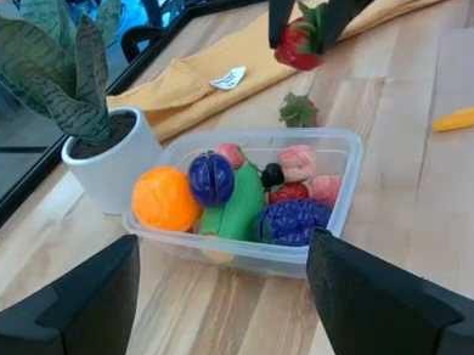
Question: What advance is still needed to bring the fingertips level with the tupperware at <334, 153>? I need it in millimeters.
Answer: The tupperware at <334, 153>: 196 millimeters.

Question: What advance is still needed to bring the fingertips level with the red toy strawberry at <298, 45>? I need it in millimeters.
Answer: The red toy strawberry at <298, 45>: 146 millimeters.

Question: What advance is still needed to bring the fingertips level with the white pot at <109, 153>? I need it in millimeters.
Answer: The white pot at <109, 153>: 260 millimeters.

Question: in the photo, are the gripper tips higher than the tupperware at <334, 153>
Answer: No.

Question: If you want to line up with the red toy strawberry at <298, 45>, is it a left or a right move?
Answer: Right.

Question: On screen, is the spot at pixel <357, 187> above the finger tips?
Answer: Yes.

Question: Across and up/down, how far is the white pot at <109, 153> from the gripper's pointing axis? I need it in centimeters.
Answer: In the gripper frame, pointing the fingers straight at the white pot at <109, 153> calls for a shift of 8 centimeters to the left and 5 centimeters down.

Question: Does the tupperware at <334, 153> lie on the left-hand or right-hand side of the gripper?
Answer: Confirmed: right.

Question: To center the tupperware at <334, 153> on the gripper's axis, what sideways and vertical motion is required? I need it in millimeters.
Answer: Aligning the claw with the tupperware at <334, 153> in the gripper frame takes 105 millimeters to the right and 28 millimeters down.

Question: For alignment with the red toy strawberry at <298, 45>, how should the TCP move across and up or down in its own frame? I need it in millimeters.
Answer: Shift 56 millimeters to the right and 52 millimeters up.

